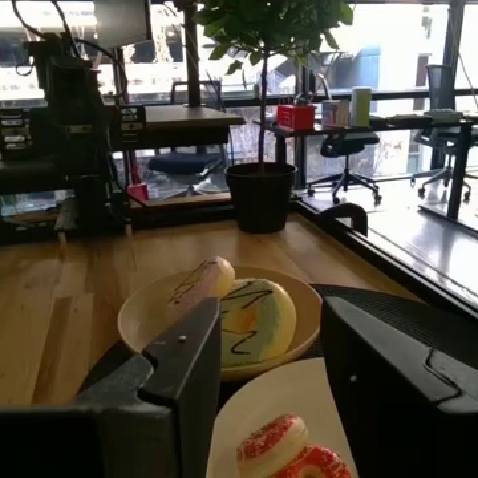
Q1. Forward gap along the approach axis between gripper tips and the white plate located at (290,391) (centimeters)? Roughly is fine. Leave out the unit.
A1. 17

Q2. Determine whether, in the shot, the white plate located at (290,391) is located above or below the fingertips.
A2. Below.

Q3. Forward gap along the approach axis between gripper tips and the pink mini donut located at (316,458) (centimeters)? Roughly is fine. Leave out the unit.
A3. 9

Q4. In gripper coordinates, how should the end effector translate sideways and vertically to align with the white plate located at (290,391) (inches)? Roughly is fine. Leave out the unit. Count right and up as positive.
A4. (1, -7)

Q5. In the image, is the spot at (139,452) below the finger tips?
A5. Yes.

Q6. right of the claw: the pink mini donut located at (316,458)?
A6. Yes.

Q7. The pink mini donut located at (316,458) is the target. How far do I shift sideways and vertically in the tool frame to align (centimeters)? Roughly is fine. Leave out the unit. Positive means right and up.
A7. (3, -15)

